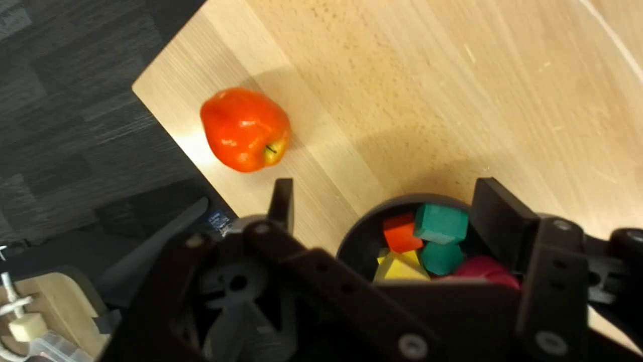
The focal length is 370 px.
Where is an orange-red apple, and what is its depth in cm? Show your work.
Pixel: (246, 129)
Opposite edges: (234, 87), (261, 168)
Size in pixels = sqrt((261 - 234)^2 + (168 - 87)^2) = 85 px
Real size: about 7.8 cm
Distance = focal length * real size / size in pixels = 370 * 7.8 / 85 = 34.0 cm
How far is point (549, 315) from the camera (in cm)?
7.2
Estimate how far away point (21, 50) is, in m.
1.44
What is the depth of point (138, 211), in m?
1.58
